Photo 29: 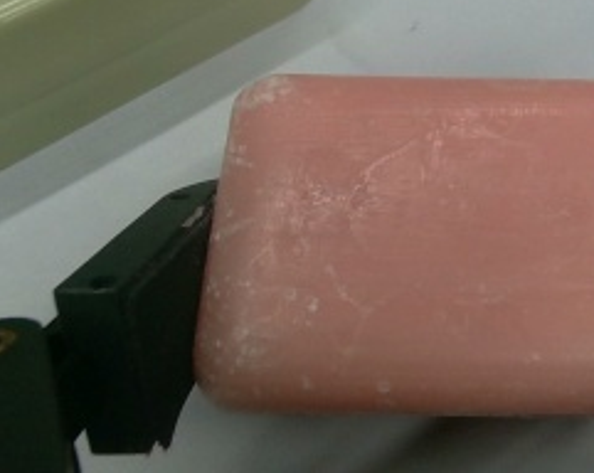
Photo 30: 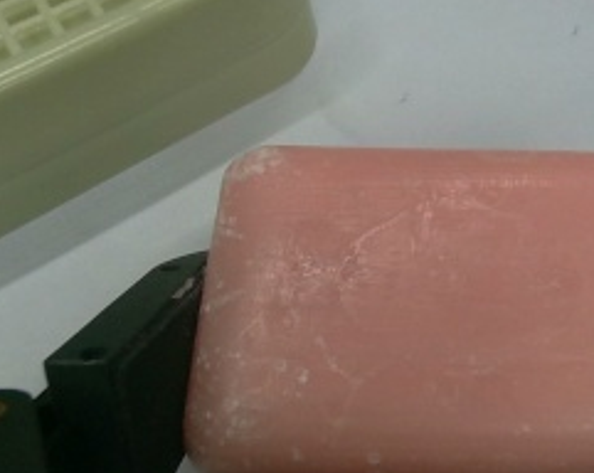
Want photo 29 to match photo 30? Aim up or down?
up
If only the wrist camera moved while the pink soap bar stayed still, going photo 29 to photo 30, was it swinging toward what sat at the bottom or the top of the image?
the top
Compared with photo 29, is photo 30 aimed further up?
yes
